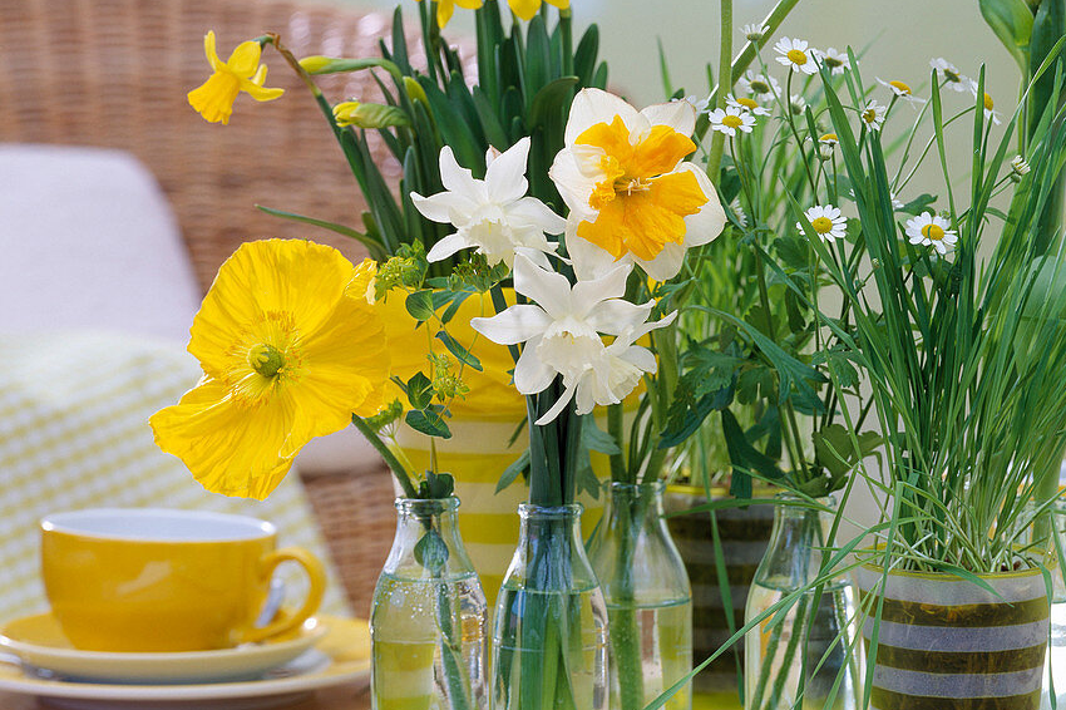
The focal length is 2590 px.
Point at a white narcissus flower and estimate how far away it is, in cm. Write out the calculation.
Position in the image: (575, 336)
Edge pixels: (478, 316), (656, 368)
Apparent size = √((656 − 478)² + (368 − 316)²) = 185 px
Real size ≈ 7.0 cm
Depth = focal length × real size ÷ apparent size = 2590 × 7.0 ÷ 185 = 98.0 cm
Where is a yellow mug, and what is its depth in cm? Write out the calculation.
Position in the image: (168, 577)
Edge pixels: (44, 572), (322, 586)
Apparent size = √((322 − 44)² + (586 − 572)²) = 278 px
Real size ≈ 13.9 cm
Depth = focal length × real size ÷ apparent size = 2590 × 13.9 ÷ 278 = 129.5 cm
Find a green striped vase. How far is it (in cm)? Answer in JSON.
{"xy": [956, 690], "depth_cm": 105.1}
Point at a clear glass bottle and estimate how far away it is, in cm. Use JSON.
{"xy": [1062, 689], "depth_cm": 111.6}
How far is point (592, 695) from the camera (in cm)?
106.6
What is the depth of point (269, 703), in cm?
129.7
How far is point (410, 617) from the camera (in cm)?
107.2
